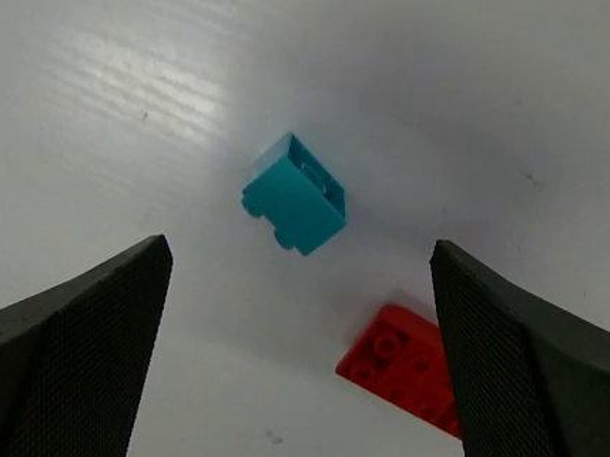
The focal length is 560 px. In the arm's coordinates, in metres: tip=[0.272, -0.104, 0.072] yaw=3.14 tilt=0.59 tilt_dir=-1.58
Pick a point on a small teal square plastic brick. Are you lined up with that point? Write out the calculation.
Small teal square plastic brick: pixel (291, 191)
Spot straight below the gripper: (302, 206)
Offset right in the picture: about -0.003 m
Offset up in the picture: about 0.005 m
Picture right, in the arm's axes = (cos(yaw), sin(yaw)) = (cos(3.14), sin(3.14)) = (-1.000, 0.002)
Picture up, in the arm's axes = (-sin(yaw), cos(yaw)) = (-0.002, -1.000)
Move = offset right * picture right + offset up * picture up = -0.003 * (-1.000, 0.002) + 0.005 * (-0.002, -1.000) = (0.003, -0.005) m
New position = tip + move = (0.272, -0.104) + (0.003, -0.005) = (0.275, -0.109) m
Distance to move = sqrt(0.003^2 + (-0.005)^2) = 0.006 m
Lined up (within 0.02 m)? 0.006 < 0.02, so yes
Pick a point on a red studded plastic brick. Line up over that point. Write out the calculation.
Red studded plastic brick: pixel (396, 359)
Spot straight below the gripper: (302, 206)
Offset right in the picture: about 0.036 m
Offset up in the picture: about -0.067 m
Picture right, in the arm's axes = (cos(yaw), sin(yaw)) = (cos(3.14), sin(3.14)) = (-1.000, 0.002)
Picture up, in the arm's axes = (-sin(yaw), cos(yaw)) = (-0.002, -1.000)
Move = offset right * picture right + offset up * picture up = 0.036 * (-1.000, 0.002) + (-0.067) * (-0.002, -1.000) = (-0.036, 0.067) m
New position = tip + move = (0.272, -0.104) + (-0.036, 0.067) = (0.236, -0.037) m
Distance to move = sqrt((-0.036)^2 + 0.067^2) = 0.076 m
Lined up to begin with (within 0.02 m)? 0.076 >= 0.02, so no
